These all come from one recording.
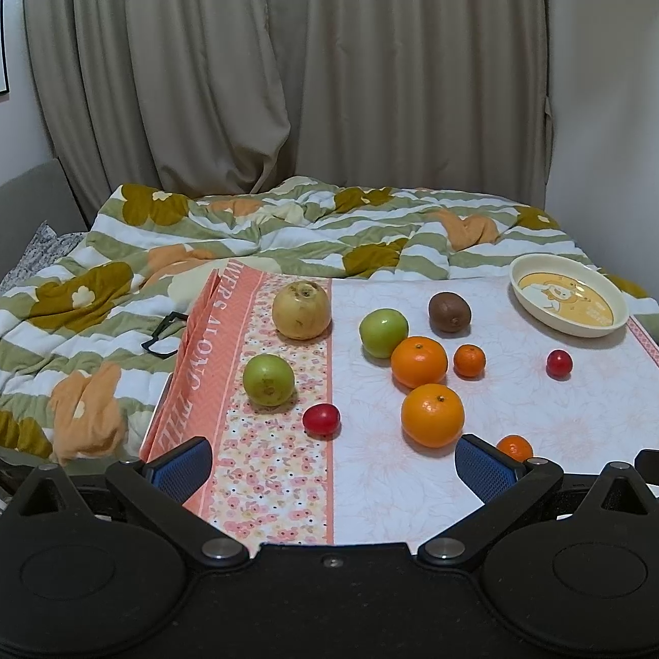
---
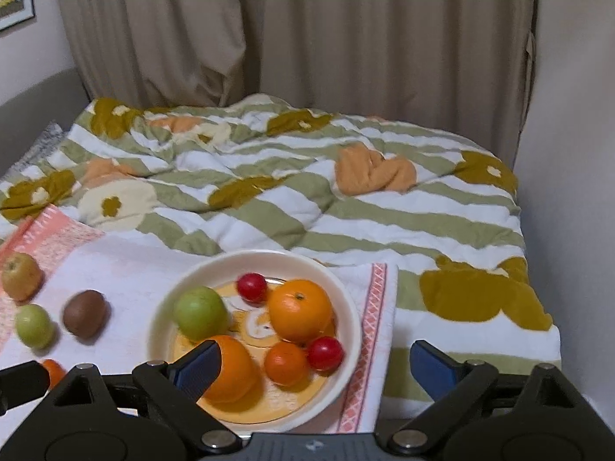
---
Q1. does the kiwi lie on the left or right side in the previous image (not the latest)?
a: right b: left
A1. a: right

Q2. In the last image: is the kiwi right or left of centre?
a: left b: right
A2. a: left

